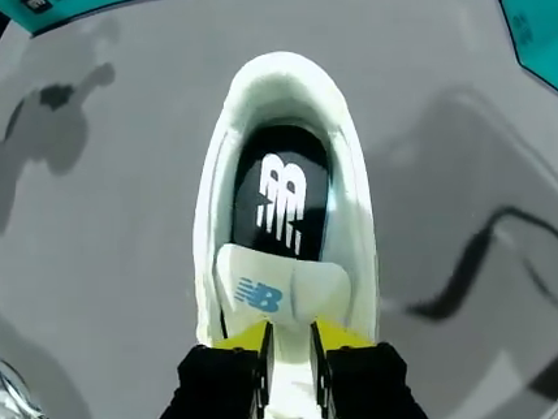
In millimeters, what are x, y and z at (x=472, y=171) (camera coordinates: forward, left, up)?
(195, -167, 35)

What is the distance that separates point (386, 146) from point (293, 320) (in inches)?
6.17

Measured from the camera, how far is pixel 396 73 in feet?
0.68

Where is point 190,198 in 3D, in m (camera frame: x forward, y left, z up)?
(0.215, 0.071, 0.009)

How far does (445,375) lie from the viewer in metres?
0.18

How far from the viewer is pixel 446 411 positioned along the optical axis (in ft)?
0.58

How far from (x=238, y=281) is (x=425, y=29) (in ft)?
0.94

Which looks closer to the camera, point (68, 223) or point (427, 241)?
point (427, 241)

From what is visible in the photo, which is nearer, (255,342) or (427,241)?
(255,342)

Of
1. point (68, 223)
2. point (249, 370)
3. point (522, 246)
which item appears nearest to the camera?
point (249, 370)

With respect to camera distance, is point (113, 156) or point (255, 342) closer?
point (255, 342)

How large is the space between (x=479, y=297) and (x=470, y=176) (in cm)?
10.7

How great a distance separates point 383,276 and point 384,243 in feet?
0.08

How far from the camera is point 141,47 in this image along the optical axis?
23.5cm

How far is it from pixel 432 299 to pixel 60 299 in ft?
1.22

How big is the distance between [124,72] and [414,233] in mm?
319

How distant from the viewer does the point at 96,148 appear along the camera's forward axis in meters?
0.23

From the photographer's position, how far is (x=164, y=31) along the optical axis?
23.3cm

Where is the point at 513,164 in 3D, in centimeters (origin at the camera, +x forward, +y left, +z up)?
(19.0, -22.2, 4.6)

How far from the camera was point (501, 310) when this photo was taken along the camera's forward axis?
181 millimetres

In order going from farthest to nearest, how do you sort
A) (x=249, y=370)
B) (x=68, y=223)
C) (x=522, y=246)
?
(x=68, y=223)
(x=522, y=246)
(x=249, y=370)

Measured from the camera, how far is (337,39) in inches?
8.45

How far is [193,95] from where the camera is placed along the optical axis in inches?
8.75
